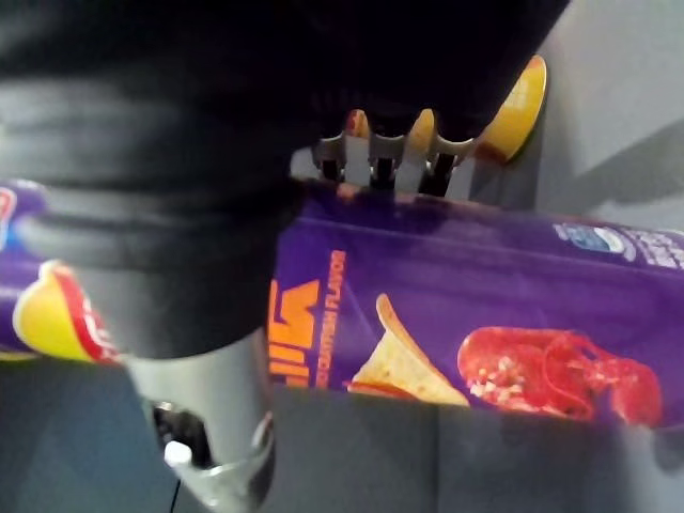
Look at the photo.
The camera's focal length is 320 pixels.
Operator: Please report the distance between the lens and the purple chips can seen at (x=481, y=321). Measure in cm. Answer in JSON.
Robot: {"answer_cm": 8.1}
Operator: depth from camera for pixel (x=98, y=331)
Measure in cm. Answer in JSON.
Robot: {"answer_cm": 8.3}
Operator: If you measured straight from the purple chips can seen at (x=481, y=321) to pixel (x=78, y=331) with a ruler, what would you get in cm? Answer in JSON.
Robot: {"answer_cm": 10.3}
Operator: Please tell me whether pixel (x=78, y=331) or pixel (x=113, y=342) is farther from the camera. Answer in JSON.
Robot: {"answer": "pixel (x=78, y=331)"}
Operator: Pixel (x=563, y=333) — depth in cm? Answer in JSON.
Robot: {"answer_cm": 8.1}
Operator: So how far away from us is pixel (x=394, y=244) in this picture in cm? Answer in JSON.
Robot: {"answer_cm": 8.2}
